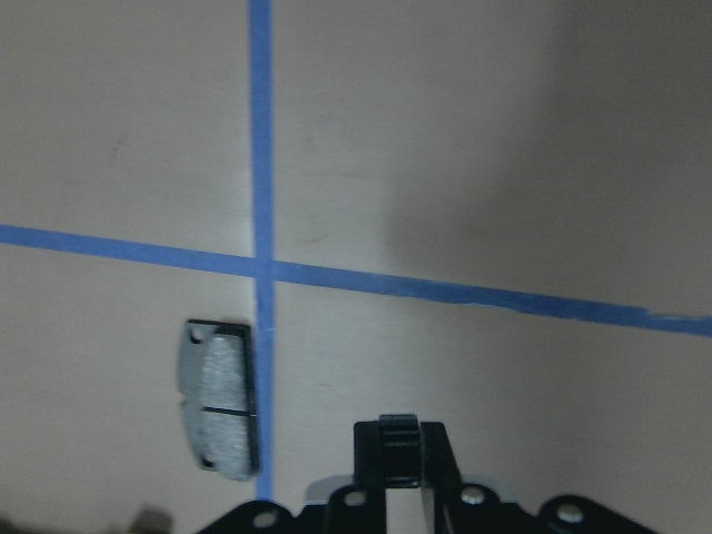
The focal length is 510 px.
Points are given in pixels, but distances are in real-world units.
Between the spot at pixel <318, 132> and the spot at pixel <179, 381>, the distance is 14.8 centimeters.
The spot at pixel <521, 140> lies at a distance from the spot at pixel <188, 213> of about 15.1 centimeters.
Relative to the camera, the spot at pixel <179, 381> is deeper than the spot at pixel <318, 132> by 4.8 centimeters.
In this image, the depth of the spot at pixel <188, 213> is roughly 23.8 centimeters.
